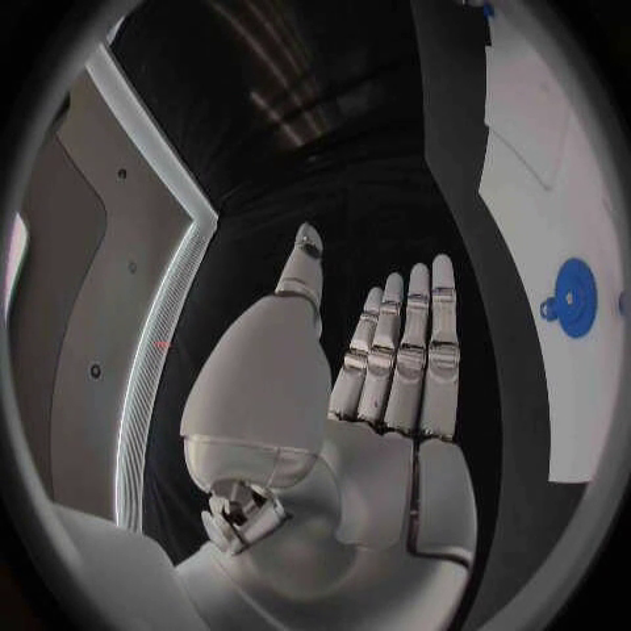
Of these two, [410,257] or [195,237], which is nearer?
[410,257]

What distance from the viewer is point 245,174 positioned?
1216 millimetres

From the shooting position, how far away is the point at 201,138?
0.926m

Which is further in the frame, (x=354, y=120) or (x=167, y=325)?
(x=167, y=325)

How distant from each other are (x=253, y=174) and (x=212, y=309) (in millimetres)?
919

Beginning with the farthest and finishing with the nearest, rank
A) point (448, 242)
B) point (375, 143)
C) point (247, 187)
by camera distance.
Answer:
point (247, 187)
point (375, 143)
point (448, 242)

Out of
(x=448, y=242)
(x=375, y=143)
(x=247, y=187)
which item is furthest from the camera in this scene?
(x=247, y=187)

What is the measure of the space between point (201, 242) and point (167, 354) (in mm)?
851

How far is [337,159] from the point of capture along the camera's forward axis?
1.050 m

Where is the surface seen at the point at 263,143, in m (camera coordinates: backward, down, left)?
(-1.018, -0.993, 0.388)

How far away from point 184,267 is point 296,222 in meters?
1.060

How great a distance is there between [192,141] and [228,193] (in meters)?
0.506

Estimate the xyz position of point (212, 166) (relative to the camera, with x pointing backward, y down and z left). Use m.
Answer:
(-1.129, -1.002, 0.876)

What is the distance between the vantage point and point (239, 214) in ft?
4.416

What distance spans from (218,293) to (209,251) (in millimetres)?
497

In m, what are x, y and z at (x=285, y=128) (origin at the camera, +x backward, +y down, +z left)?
(-0.929, -1.011, 0.212)

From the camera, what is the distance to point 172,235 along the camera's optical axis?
1162 mm

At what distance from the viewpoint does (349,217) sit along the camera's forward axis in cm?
88.9

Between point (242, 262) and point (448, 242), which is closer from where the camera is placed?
point (448, 242)

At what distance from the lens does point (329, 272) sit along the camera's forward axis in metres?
0.826

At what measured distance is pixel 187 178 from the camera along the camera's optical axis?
1120 millimetres

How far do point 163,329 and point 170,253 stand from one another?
1.709 ft

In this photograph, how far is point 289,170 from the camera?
3.841 ft
